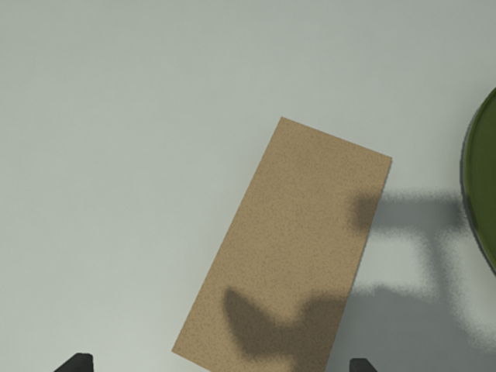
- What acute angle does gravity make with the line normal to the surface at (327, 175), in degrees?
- About 0°
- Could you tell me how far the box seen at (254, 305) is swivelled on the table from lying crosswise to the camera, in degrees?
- About 66°
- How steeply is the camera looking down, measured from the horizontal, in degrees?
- About 69°
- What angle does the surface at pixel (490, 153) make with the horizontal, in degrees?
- About 15°
